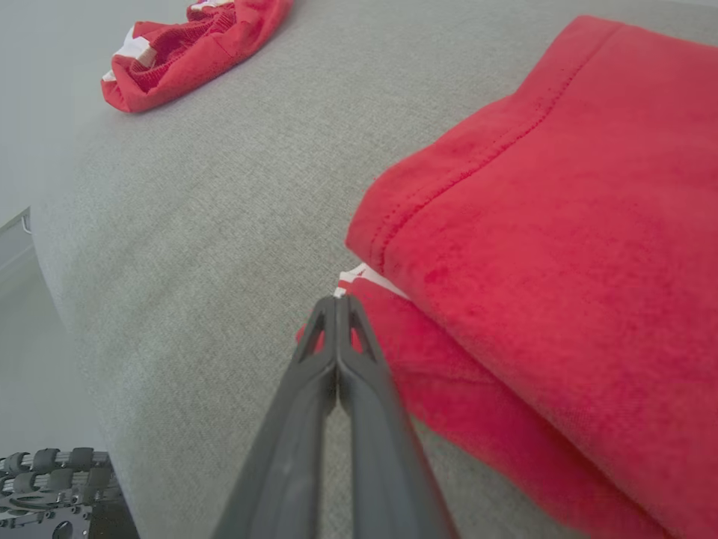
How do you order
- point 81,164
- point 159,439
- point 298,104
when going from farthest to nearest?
point 81,164, point 298,104, point 159,439

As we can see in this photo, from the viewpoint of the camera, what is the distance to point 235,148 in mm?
252

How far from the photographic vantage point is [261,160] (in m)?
0.237

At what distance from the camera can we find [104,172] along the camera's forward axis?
0.995ft

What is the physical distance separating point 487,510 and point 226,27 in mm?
404

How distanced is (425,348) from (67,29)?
96.0 cm

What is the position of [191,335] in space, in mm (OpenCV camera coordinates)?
(-88, 34, 190)

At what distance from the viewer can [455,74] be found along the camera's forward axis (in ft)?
0.755

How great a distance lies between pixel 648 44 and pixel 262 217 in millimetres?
200

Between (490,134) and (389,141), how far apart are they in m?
0.071

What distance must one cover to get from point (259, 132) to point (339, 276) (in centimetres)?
14.0

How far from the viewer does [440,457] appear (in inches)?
5.17

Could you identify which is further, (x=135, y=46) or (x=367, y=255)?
(x=135, y=46)

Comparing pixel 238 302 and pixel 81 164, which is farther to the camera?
pixel 81 164

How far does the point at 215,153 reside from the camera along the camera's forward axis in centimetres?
25.8

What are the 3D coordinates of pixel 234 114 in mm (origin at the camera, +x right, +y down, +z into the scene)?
(-95, -118, 276)

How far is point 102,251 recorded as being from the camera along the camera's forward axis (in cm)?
24.9

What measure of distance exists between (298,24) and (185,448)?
0.352 metres

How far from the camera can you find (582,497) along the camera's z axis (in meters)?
0.106

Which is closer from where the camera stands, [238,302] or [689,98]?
[689,98]

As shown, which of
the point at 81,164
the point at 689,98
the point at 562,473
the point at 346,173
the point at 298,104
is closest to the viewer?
the point at 562,473

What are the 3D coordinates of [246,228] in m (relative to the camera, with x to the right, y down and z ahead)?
(-0.066, -0.024, 0.211)

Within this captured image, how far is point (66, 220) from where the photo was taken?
0.289 m
